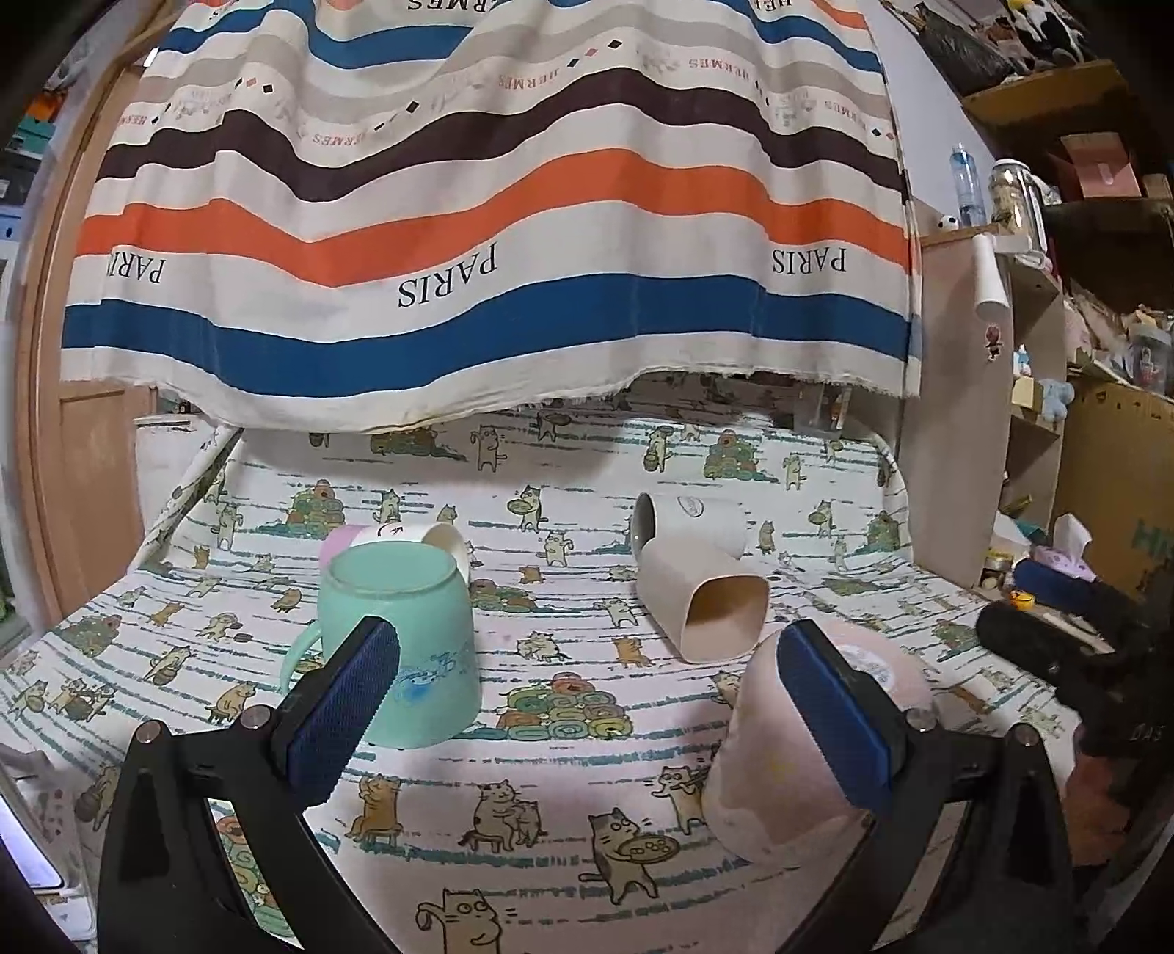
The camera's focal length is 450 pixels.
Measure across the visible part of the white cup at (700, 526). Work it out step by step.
Physical span ≈ 13.1 cm
Endpoints: (630, 526), (745, 526)
Span in pixels = 745 - 630 = 115 px
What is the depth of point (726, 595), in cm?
34.5
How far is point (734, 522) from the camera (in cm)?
46.1
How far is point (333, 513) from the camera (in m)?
0.448
